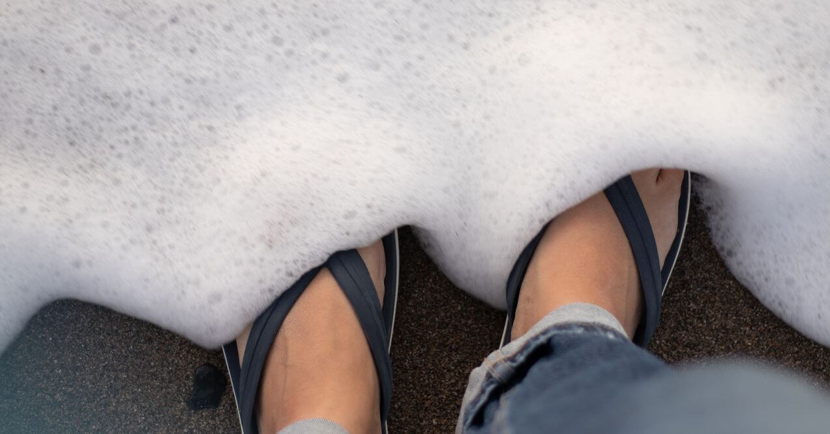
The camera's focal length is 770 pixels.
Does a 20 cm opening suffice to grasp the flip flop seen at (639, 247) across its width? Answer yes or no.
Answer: Yes
